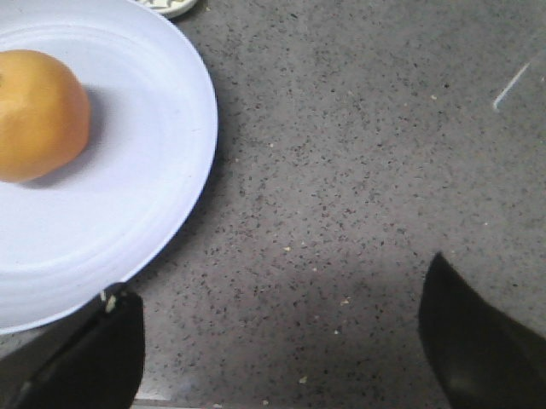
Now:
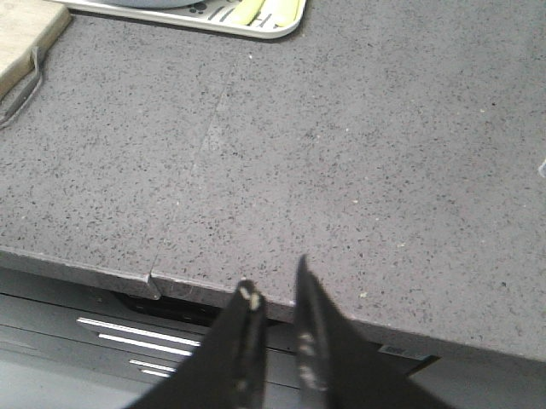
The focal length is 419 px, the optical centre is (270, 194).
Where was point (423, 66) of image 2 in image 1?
[361, 41]
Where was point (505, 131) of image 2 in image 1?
[462, 123]
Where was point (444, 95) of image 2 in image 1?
[389, 79]
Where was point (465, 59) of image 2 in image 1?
[411, 24]
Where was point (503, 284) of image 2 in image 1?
hidden
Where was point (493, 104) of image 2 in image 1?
[447, 86]
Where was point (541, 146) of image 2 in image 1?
[504, 139]
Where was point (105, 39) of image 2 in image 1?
out of view
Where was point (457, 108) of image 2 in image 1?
[405, 97]
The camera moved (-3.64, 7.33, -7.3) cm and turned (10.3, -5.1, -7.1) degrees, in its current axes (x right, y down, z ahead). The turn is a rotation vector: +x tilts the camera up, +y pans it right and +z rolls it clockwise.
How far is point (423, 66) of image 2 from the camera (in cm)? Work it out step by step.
Match in image 1: (361, 41)
Lens distortion: small
With the camera's turn undone = (361, 41) rotated by (-10.3, 5.1, 7.1) degrees = (409, 133)
Shift in y = 133 − 66 = 67 px
Pixels from centre = 133 − 194 = -61 px
Depth = (focal length × move down − pixels from centre × move ahead) / shift = (419 × 7.33 − (-61) × (-7.3)) / 67 = (3071.27 − 445.3) / 67 = 2625.97 / 67 = 39.2 cm
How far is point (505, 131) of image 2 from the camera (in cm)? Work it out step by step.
Match in image 1: (462, 123)
Lens distortion: small
With the camera's turn undone = (462, 123) rotated by (-10.3, 5.1, 7.1) degrees = (510, 225)
Shift in y = 225 − 131 = 94 px
Pixels from centre = 225 − 194 = 31 px
Depth = (focal length × move down − pixels from centre × move ahead) / shift = (419 × 7.33 − 31 × (-7.3)) / 94 = (3071.27 − (-226.3)) / 94 = 3297.57 / 94 = 35.1 cm
